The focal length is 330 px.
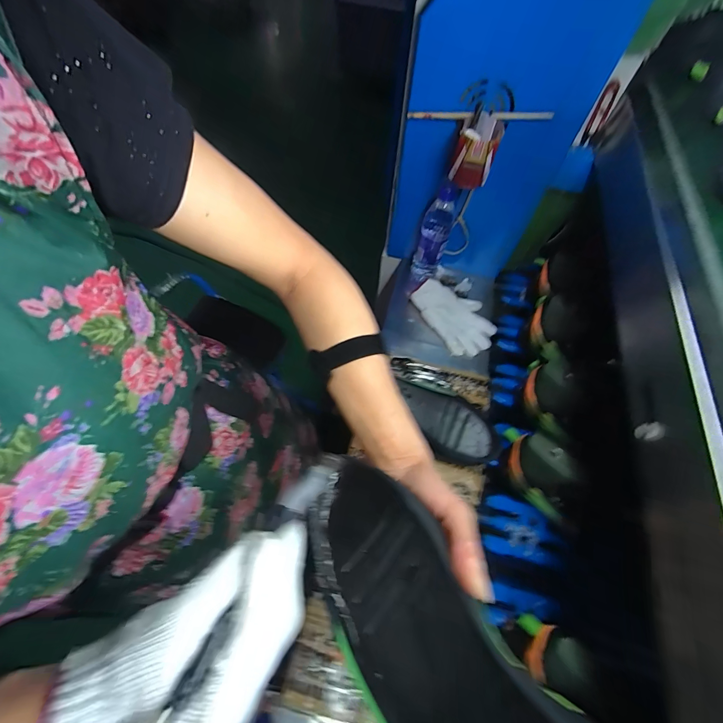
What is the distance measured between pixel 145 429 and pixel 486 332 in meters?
0.67

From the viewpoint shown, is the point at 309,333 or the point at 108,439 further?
the point at 309,333

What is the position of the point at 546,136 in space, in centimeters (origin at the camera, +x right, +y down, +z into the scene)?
(37.8, -45.8, 68.2)

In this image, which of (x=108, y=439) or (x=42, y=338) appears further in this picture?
(x=108, y=439)

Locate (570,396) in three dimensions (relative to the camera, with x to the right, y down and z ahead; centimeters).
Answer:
(36.4, 6.0, 58.3)

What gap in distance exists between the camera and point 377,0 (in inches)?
78.14

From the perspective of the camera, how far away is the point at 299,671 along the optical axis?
1.540 feet

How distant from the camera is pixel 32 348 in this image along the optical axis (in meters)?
0.15

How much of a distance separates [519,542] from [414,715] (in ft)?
1.58

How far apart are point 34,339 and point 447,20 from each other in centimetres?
82.2

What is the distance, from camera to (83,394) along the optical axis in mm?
172

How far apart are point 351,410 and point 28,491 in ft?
0.70

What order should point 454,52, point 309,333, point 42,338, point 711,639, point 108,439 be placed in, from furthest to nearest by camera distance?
point 454,52, point 711,639, point 309,333, point 108,439, point 42,338

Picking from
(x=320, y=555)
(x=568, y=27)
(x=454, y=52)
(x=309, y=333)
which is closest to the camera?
(x=320, y=555)

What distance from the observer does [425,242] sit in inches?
28.06

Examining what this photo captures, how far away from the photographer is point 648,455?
515 mm

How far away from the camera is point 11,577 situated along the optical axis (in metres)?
0.17

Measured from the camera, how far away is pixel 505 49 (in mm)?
595

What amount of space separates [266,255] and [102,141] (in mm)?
130

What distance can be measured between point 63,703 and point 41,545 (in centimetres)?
9.9

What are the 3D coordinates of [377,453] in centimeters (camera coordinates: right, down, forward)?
(1.4, 8.2, 29.7)

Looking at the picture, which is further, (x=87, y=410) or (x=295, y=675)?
(x=295, y=675)

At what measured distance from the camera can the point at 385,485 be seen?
10.38 inches
